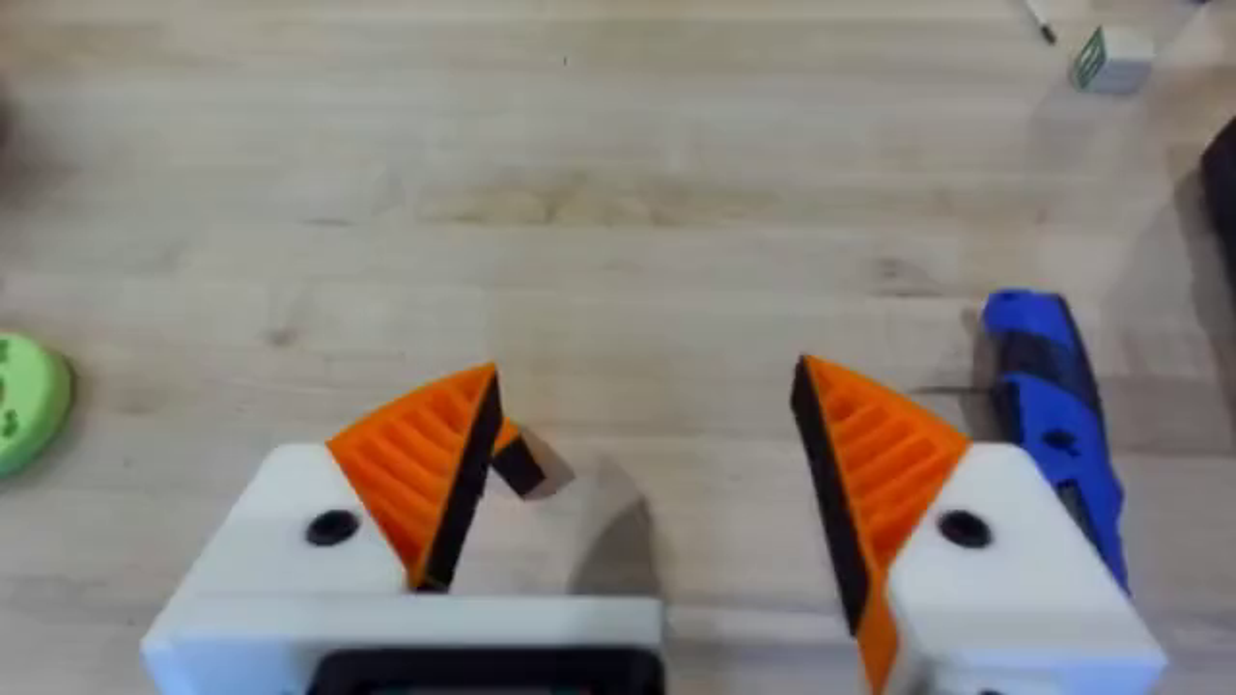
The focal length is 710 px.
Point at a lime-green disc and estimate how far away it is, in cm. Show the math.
Pixel: (35, 383)
Opposite edges: (35, 342), (35, 456)
Size in pixels = 456 - 342 = 114 px
Actual size ≈ 6.9 cm
Depth = focal length × actual size / size in pixels = 710 × 6.9 / 114 = 43.0 cm
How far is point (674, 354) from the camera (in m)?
0.421
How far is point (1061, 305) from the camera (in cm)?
38.4
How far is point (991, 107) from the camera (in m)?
0.483
